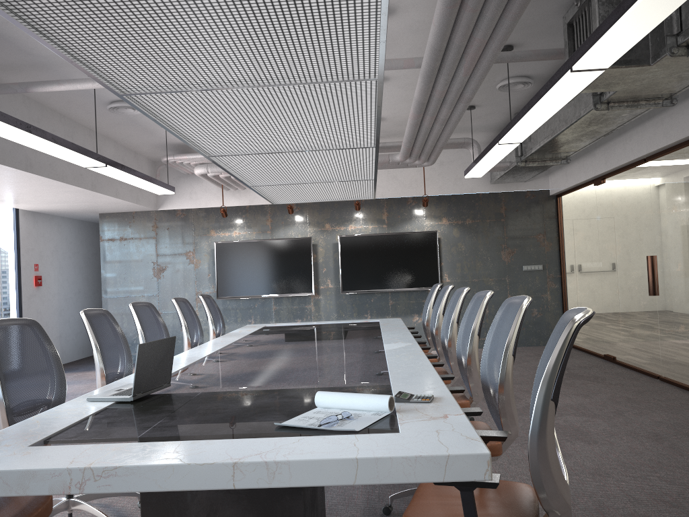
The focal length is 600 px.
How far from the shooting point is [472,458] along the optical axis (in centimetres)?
185

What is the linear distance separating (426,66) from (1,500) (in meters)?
3.68

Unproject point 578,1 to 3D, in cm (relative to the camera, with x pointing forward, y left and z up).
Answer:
(445, -175, 191)

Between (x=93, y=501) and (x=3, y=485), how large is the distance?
1983mm

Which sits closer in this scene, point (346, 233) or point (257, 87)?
point (257, 87)

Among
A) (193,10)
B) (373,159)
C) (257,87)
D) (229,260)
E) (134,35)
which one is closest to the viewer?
(193,10)

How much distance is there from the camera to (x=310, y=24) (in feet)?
7.72

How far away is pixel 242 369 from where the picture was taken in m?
3.83

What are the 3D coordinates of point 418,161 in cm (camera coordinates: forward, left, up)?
(827, -103, 134)

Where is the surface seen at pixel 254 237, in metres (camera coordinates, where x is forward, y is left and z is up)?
(9.93, 1.51, 0.35)

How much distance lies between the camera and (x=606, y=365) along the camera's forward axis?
24.8 feet

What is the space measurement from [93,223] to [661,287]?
993 centimetres

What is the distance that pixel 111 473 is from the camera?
1.90m

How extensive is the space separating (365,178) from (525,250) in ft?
14.7

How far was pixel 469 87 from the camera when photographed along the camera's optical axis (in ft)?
16.1

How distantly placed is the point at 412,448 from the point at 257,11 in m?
1.65

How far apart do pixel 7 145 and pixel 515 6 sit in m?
4.98

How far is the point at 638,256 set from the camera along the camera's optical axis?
6.92 metres

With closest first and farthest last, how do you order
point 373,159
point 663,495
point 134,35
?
point 134,35 → point 663,495 → point 373,159

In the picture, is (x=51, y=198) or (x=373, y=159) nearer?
(x=373, y=159)

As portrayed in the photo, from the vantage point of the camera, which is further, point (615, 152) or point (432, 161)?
point (432, 161)

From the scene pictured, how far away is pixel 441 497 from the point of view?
229 cm

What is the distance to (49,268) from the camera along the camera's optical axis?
10021 mm
